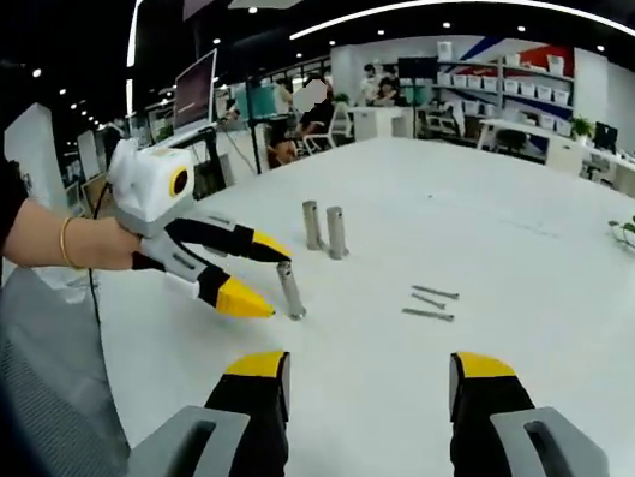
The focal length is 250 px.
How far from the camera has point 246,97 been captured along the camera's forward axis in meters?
1.623

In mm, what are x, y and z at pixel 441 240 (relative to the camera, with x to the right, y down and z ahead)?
(171, 3, 324)

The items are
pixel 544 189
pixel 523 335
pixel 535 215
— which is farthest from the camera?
pixel 544 189

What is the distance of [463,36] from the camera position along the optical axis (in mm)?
3317

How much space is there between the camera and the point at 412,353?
18.9cm

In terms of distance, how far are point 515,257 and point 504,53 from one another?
559.0 cm

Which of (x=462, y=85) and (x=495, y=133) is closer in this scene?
(x=495, y=133)

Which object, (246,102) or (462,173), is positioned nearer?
(462,173)

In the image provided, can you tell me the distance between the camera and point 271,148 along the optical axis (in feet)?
7.508

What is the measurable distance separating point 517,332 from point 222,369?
0.919ft

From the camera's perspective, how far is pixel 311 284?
0.287 meters

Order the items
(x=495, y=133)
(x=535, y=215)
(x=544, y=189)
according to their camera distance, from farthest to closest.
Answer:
1. (x=495, y=133)
2. (x=544, y=189)
3. (x=535, y=215)

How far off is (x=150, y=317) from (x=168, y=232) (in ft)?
0.466

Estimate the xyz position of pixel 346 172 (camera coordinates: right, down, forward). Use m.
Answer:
(0.071, -0.168, 0.629)

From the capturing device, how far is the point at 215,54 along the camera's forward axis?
555mm

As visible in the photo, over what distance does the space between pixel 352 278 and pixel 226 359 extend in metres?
0.164

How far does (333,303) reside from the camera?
0.256 metres

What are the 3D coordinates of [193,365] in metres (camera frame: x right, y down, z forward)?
(-0.124, 0.119, 0.203)

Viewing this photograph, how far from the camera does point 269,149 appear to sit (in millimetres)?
2286

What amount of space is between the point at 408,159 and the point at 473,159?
228 mm

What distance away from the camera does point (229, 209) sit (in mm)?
518

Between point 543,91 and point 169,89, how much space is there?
722.9cm

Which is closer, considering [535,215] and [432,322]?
[432,322]
